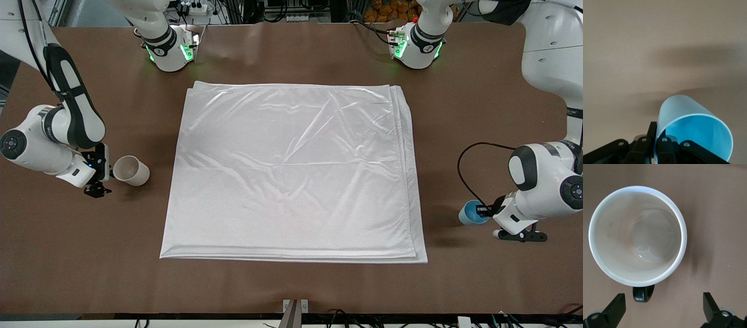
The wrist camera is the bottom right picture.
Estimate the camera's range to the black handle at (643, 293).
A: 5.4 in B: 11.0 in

A

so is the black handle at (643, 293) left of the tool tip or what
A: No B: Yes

B

